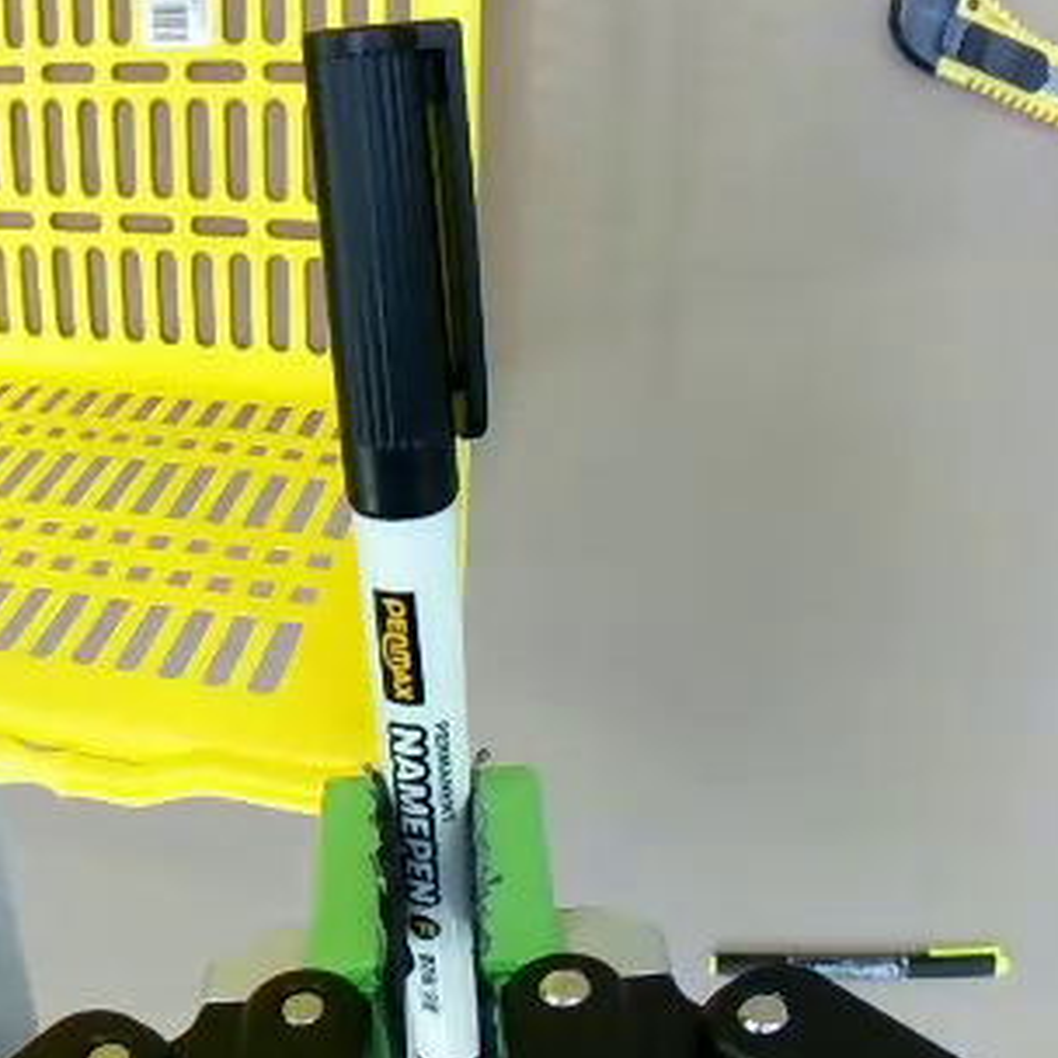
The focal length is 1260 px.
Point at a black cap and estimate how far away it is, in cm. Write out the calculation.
Pixel: (395, 158)
Edges: (381, 25), (421, 517)
Apparent size = sqrt((421 - 381)**2 + (517 - 25)**2) = 494 px
True size ~ 4.6 cm
Depth = focal length * true size / apparent size = 1260 * 4.6 / 494 = 11.7 cm
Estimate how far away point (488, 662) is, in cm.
47.5
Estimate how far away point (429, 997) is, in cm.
14.6
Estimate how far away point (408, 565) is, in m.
0.12
